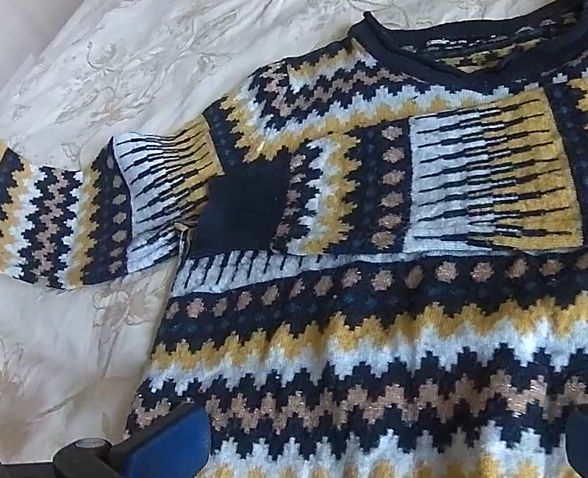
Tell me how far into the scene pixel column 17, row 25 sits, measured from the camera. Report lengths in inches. About 60.9 inches.
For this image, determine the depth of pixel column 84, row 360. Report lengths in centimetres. I'd estimate 36.7 centimetres.
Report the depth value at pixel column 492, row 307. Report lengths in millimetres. Approximately 239 millimetres.
